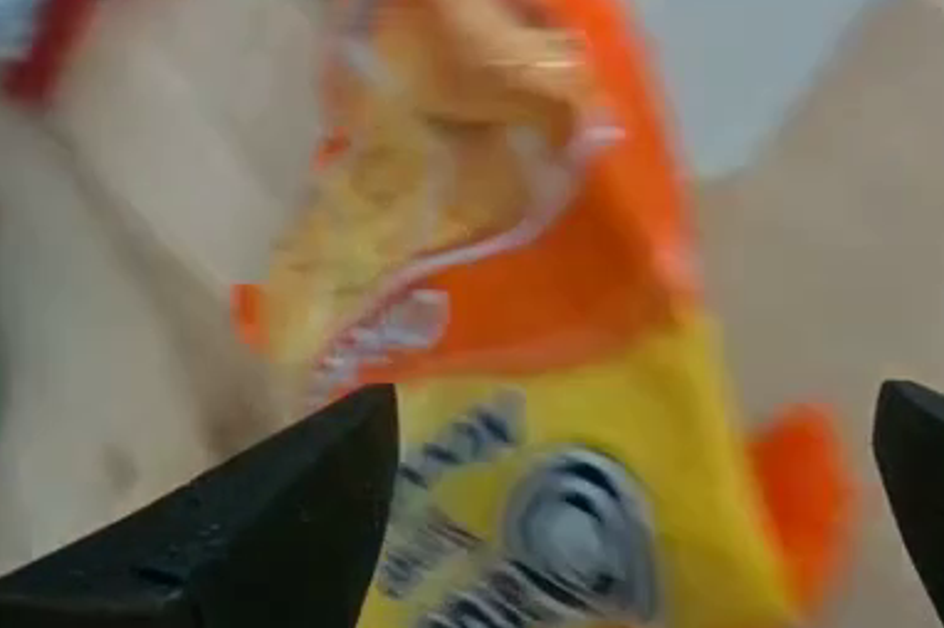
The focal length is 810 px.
Do we move right or left to line up with the orange packet located at column 512, row 344? left
by how far is the orange packet located at column 512, row 344 above or below the gripper axis in the wrist cam image
(in cm) 0.8 up
How far ahead of the fingertips is the orange packet located at column 512, row 344, measured along the gripper's pointing direction in cm? Leave out the unit. 0.8
